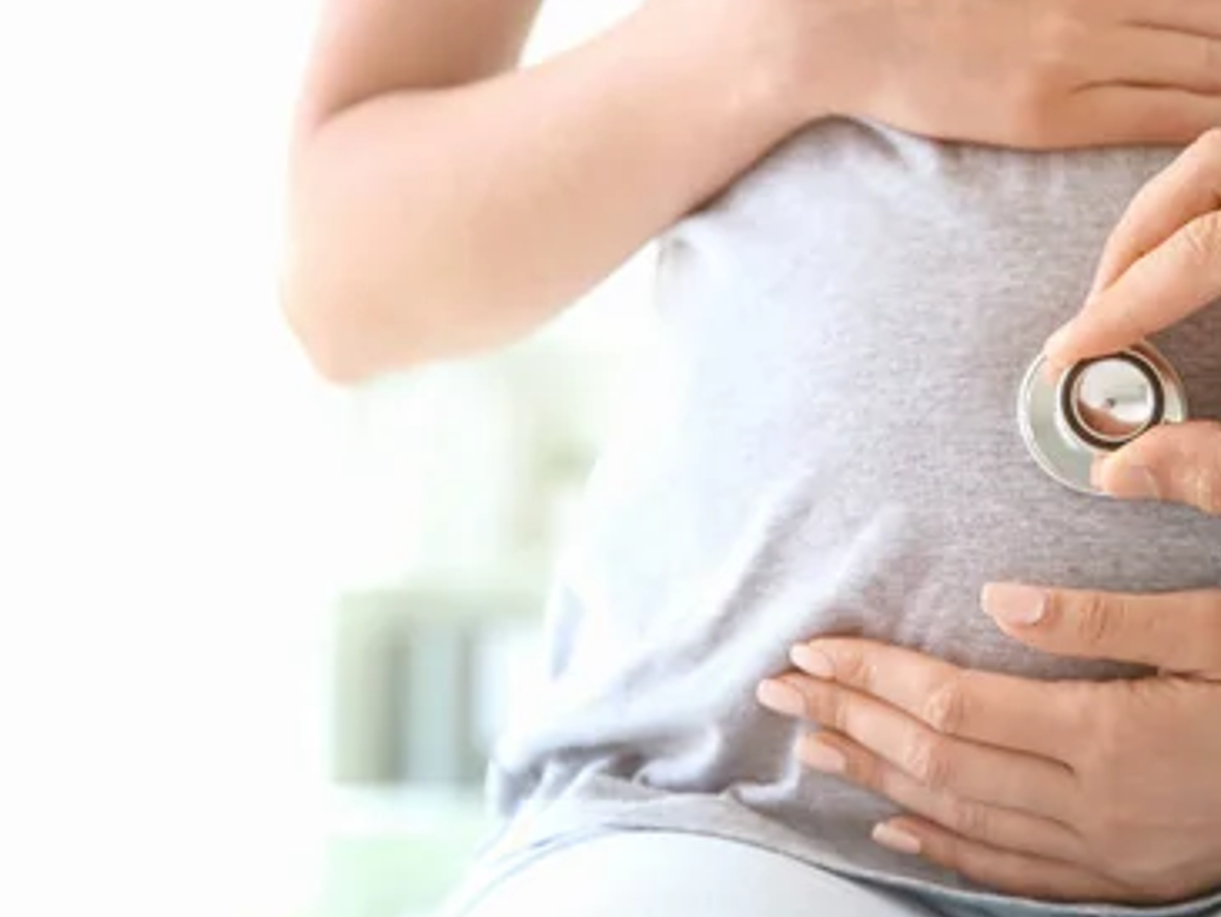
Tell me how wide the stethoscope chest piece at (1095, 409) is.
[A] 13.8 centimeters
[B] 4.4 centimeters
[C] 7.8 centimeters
[B]
